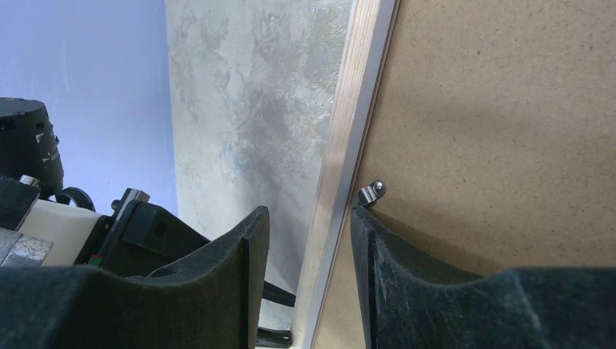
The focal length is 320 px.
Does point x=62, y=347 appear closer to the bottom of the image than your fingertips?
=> Yes.
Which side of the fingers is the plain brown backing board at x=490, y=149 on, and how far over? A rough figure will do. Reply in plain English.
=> Centering the tool tip on the plain brown backing board at x=490, y=149 calls for a sideways translation of 0.06m right.
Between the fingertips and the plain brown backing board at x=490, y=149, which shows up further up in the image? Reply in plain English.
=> In the image, the plain brown backing board at x=490, y=149 appears further up.
